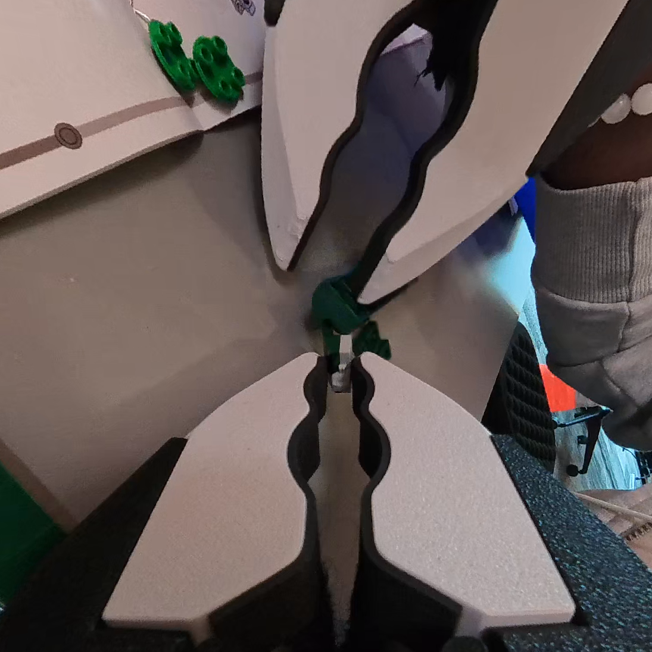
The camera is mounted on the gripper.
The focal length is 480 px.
please estimate depth for the point at x=97, y=136
=> Approx. 11.1cm.
please estimate depth for the point at x=100, y=461
=> Approx. 9.7cm.
please estimate depth for the point at x=494, y=123
=> Approx. 12.3cm.
please estimate depth for the point at x=326, y=106
=> Approx. 12.2cm.
